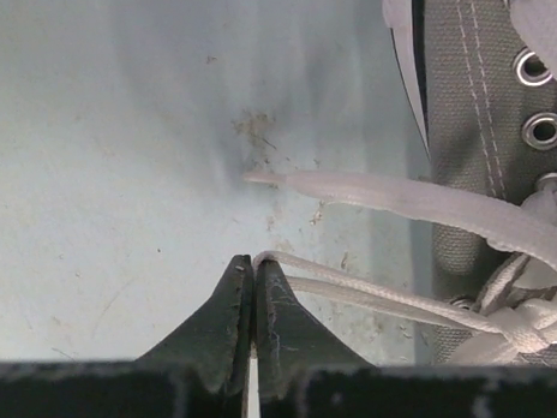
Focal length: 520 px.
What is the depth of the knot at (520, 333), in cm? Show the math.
True size: about 1.3 cm
Opposite edges: (498, 311), (538, 351)
Apparent size = sqrt((538 - 498)^2 + (351 - 311)^2) = 57 px
Distance from the camera = focal length * true size / apparent size = 520 * 1.3 / 57 = 11.9 cm
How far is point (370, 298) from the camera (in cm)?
16.6
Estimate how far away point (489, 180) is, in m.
0.116
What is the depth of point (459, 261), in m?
0.128
